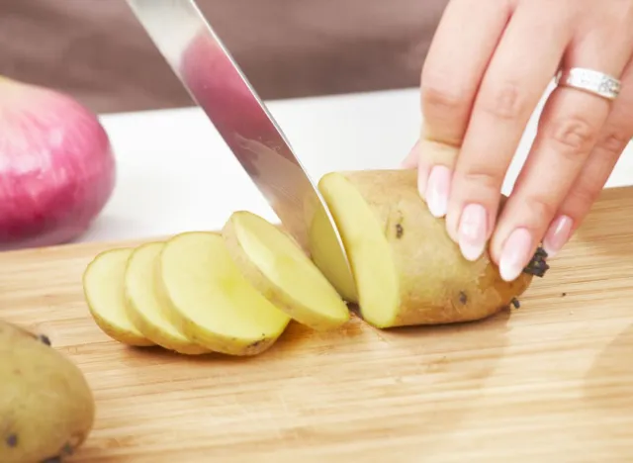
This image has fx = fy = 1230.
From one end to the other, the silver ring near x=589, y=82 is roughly 19 mm.
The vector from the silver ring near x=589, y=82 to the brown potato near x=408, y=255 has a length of 76 mm.
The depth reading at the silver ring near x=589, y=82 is 371 mm.
